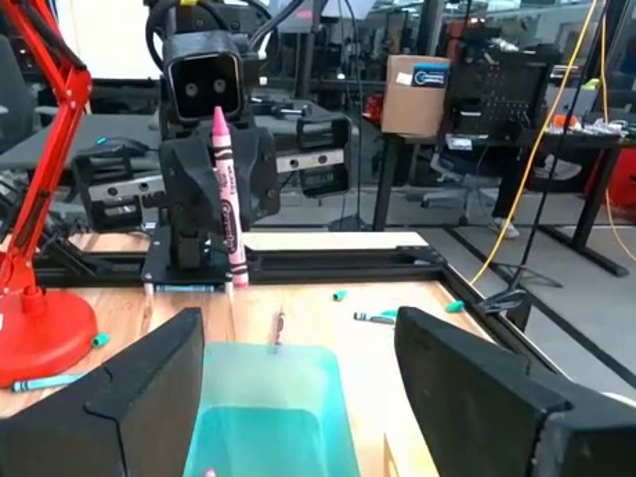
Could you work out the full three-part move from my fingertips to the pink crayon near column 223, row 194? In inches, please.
left: 1.3 inches, up: 0.0 inches, forward: 5.2 inches
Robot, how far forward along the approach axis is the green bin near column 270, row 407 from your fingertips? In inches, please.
~9.6 inches
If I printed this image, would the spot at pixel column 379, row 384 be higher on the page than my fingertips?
no
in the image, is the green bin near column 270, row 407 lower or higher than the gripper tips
lower
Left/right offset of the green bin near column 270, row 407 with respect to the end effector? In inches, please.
left: 0.2 inches
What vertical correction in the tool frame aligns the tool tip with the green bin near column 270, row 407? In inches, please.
down: 9.1 inches
